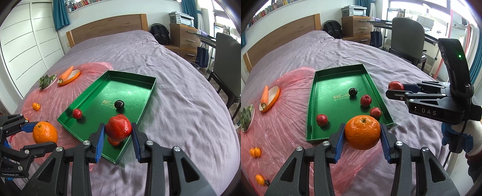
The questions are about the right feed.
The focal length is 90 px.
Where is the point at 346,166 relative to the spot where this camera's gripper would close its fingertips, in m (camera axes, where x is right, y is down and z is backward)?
(-0.034, 0.105, -0.034)

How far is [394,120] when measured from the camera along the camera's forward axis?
24.4 cm

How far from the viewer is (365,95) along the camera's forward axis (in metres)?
0.264

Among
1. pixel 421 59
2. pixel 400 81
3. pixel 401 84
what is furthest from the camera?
pixel 421 59

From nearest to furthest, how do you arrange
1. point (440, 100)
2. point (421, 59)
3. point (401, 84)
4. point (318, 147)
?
point (318, 147)
point (440, 100)
point (401, 84)
point (421, 59)

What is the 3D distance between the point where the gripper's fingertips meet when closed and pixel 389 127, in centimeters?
12.2

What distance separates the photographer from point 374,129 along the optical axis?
95 mm

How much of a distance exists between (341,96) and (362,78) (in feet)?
0.399

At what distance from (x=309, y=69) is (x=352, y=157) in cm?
41.4

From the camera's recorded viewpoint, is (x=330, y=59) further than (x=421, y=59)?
No

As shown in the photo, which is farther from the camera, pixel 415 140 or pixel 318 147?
pixel 415 140

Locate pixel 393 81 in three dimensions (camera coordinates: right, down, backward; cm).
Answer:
(6.3, -4.0, -17.4)

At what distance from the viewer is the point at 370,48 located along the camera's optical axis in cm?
58.4

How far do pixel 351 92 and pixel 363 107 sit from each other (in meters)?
0.063

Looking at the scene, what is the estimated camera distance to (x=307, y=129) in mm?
200

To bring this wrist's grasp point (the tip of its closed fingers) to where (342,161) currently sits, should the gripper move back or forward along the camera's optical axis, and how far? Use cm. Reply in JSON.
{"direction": "forward", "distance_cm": 4.2}

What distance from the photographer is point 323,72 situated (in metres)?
0.366

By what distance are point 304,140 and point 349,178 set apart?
5.95 inches

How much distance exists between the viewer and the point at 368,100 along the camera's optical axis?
0.260m

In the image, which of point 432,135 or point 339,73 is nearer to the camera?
point 432,135

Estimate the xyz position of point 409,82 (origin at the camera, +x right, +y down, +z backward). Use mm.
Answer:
(197, -84, -347)

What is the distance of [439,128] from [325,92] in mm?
408

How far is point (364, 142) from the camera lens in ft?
0.290

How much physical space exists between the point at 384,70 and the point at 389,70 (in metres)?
0.028

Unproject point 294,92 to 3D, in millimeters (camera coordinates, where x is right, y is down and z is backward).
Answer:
(-279, -40, -310)

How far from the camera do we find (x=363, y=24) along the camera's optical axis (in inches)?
49.64

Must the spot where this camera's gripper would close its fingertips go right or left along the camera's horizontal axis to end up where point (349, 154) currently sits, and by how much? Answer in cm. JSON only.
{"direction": "left", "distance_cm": 2.8}
